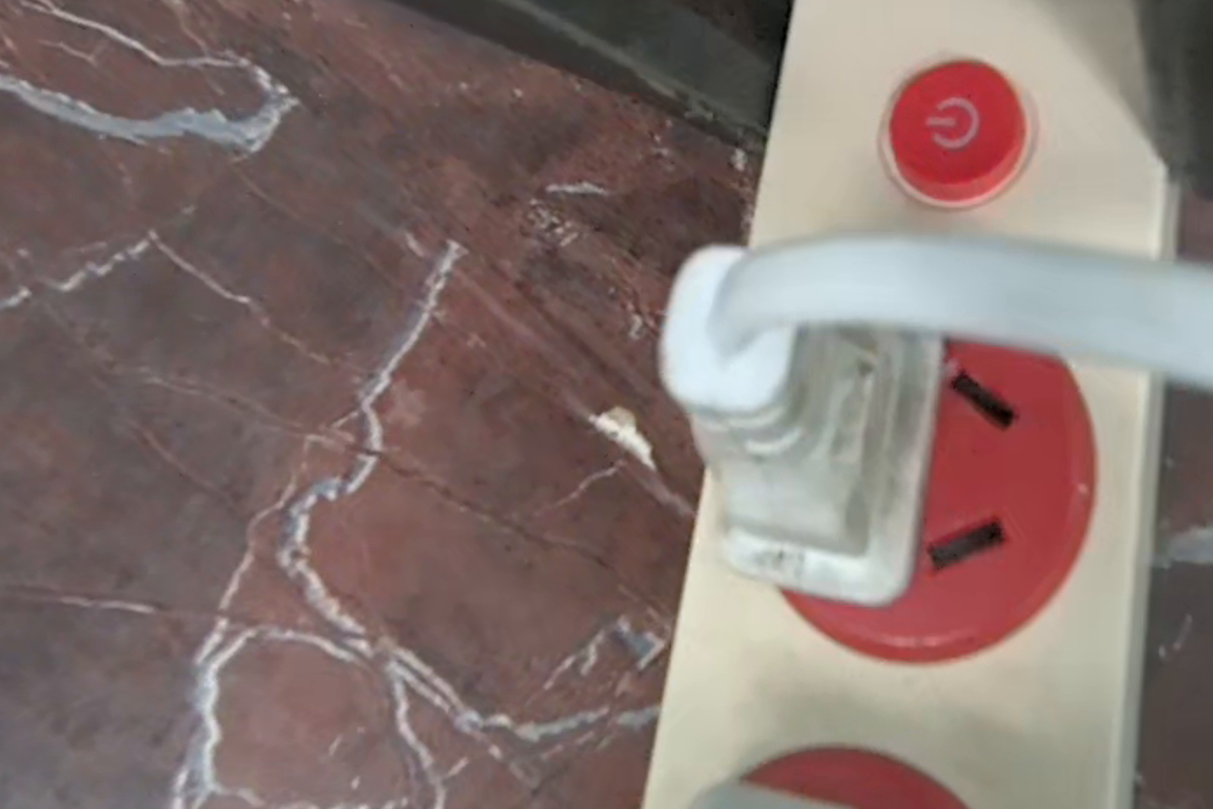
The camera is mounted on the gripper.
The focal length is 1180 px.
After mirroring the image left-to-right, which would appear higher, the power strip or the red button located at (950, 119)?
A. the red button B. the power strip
A
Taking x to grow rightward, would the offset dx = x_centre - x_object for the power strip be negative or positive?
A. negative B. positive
A
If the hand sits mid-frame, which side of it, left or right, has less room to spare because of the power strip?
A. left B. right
B
